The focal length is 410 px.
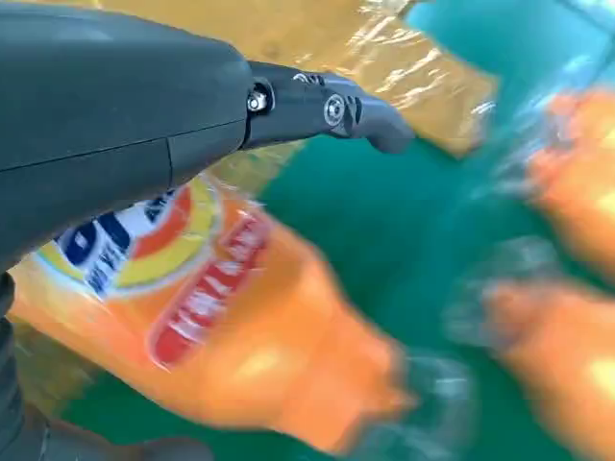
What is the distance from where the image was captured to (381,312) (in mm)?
245

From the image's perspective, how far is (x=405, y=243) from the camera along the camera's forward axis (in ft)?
0.919

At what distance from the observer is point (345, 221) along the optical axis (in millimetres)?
274

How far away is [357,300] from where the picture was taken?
0.243 m

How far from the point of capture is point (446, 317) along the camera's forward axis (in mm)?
258

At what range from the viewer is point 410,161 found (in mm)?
326

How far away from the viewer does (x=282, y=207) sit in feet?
0.869

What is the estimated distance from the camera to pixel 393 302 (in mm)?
252

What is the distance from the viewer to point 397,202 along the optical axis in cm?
29.8

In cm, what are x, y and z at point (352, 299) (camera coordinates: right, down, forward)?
(2.6, 4.0, 24.2)
